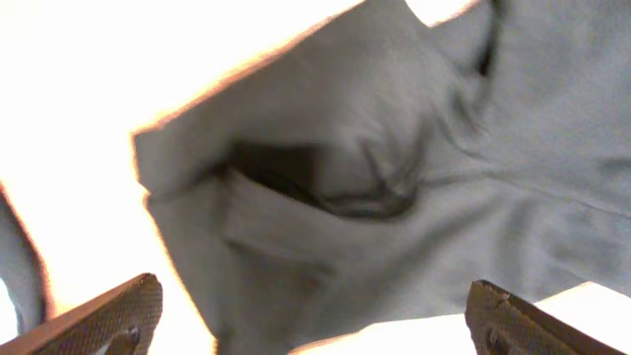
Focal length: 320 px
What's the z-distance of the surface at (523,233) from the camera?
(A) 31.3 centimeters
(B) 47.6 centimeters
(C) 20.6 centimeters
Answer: (C) 20.6 centimeters
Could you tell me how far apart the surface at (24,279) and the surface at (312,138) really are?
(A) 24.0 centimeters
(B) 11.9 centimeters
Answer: (A) 24.0 centimeters
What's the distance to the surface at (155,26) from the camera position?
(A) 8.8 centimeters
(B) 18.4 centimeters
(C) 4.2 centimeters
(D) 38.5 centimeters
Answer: (B) 18.4 centimeters
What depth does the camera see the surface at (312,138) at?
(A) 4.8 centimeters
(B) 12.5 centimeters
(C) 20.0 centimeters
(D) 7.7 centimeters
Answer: (C) 20.0 centimeters
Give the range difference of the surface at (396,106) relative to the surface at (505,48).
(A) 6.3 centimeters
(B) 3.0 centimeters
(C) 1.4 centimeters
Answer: (B) 3.0 centimeters
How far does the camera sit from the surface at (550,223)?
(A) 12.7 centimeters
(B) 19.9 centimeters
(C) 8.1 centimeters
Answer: (B) 19.9 centimeters
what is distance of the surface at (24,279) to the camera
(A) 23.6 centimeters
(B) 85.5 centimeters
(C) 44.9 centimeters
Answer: (A) 23.6 centimeters
